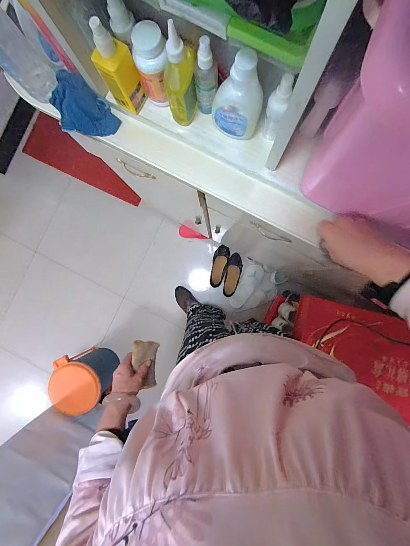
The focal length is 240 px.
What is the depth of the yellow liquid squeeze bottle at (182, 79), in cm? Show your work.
Opposite edges: (172, 20), (176, 122)
True size ≈ 16.7 cm
Apparent size = sqrt((176 - 172)^2 + (122 - 20)^2) = 102 px
Depth = focal length * true size / apparent size = 240 * 16.7 / 102 = 39.3 cm
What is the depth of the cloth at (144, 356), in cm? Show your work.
Opposite edges: (146, 340), (142, 389)
True size ≈ 12.3 cm
Apparent size = sqrt((146 - 142)^2 + (389 - 340)^2) = 49 px
Depth = focal length * true size / apparent size = 240 * 12.3 / 49 = 60.2 cm
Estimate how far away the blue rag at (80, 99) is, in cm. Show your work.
Opposite edges: (55, 73), (114, 134)
True size ≈ 16.9 cm
Apparent size = sqrt((114 - 55)^2 + (134 - 73)^2) = 85 px
Depth = focal length * true size / apparent size = 240 * 16.9 / 85 = 47.7 cm
